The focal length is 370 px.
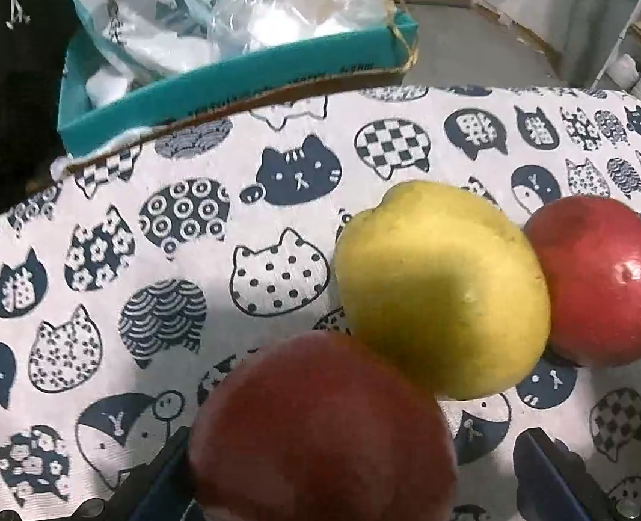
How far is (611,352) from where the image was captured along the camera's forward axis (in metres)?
0.11

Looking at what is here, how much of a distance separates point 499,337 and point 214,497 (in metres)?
0.09

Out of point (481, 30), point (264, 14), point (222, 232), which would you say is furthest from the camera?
point (481, 30)

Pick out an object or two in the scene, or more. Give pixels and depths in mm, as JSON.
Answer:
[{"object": "teal box", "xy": [236, 73], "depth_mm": 282}]

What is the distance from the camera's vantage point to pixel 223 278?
0.499 feet

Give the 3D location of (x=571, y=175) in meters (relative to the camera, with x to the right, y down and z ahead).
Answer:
(0.157, -0.062, 0.193)

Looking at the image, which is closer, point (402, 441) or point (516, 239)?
point (402, 441)

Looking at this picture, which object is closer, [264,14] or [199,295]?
[199,295]

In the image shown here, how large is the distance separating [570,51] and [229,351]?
1437 millimetres

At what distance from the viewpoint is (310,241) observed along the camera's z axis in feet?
0.53

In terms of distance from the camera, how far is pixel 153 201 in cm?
15.8

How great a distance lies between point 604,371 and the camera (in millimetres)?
136

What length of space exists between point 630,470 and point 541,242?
0.405ft

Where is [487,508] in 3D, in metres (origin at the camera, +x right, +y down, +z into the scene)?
(0.065, 0.095, 0.109)

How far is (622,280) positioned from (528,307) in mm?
45

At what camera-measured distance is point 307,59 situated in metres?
0.30

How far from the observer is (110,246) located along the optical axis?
0.494ft

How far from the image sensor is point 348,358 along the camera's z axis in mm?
84
